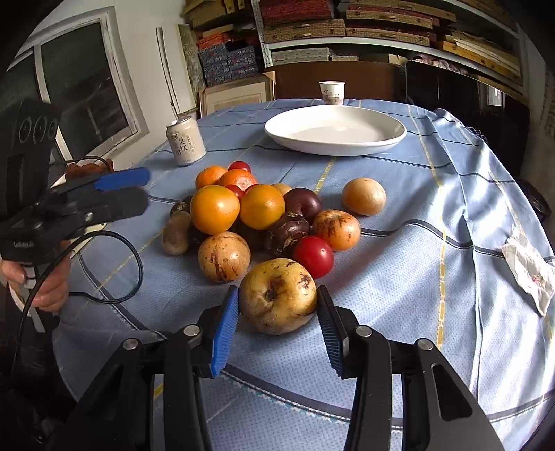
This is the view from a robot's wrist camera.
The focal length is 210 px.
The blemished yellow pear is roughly 0.043 meters across.
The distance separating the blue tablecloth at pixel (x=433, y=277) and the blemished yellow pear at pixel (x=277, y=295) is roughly 0.134 meters.
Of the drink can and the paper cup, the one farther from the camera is the paper cup.
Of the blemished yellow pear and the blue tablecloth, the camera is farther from the blue tablecloth.
